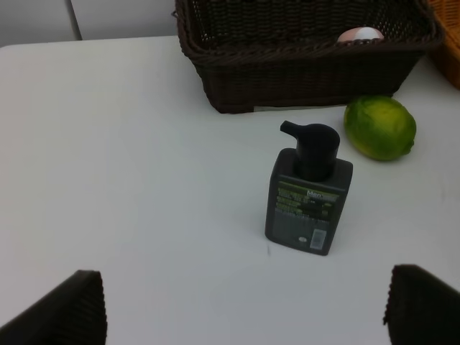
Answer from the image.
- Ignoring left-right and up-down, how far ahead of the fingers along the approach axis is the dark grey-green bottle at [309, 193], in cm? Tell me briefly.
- About 21.6 centimetres, forward only.
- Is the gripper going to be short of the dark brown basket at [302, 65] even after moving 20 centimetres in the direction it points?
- yes
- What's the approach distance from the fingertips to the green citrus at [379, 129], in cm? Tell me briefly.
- Something like 34.0 centimetres.
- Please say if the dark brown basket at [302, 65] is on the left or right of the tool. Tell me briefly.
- Right, no doubt.
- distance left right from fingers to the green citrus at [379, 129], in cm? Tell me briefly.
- My estimate is 15.2 centimetres to the right.
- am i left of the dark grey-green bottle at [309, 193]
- yes
